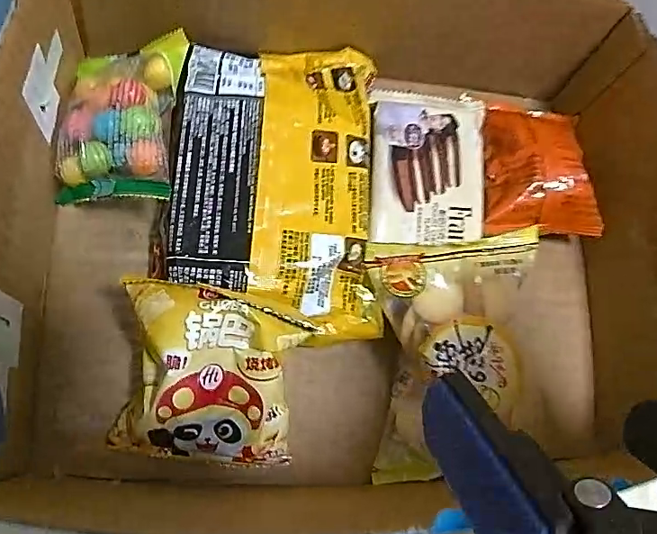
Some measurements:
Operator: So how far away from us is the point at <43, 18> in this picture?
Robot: About 21.1cm
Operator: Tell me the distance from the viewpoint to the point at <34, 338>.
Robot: About 23.1cm
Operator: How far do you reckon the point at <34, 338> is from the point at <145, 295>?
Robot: About 6.5cm
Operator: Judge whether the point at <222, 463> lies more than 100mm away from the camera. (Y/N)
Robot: Y
